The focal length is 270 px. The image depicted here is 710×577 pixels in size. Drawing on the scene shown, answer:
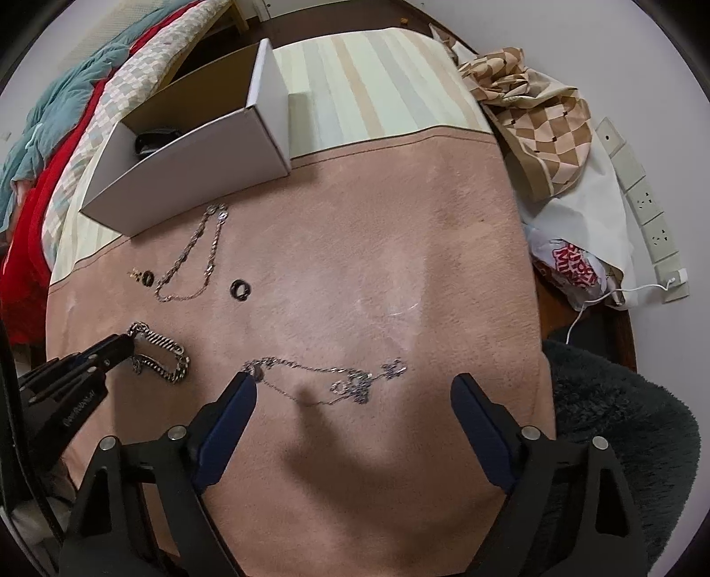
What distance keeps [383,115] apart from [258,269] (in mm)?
158

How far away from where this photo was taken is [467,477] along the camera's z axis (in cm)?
12.6

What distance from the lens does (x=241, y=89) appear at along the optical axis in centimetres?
18.5

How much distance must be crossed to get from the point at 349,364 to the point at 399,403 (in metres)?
0.036

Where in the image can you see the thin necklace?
(329,377)

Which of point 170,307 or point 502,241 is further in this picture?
point 170,307

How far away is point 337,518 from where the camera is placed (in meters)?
0.130

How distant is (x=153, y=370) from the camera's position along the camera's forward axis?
0.165 metres

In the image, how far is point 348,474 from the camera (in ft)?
0.447

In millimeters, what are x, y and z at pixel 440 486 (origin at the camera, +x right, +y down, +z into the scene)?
(51, 108, 127)

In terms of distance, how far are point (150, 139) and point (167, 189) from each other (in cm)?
11.9

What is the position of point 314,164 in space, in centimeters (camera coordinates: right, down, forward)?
(-2.8, -10.1, 18.2)

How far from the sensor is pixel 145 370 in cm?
16.7

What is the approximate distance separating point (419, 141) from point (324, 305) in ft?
0.457

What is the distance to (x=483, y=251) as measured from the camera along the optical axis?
0.154 metres

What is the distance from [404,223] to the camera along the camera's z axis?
6.43 inches

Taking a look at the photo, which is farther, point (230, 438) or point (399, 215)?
point (399, 215)

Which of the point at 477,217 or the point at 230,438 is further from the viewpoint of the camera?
the point at 477,217
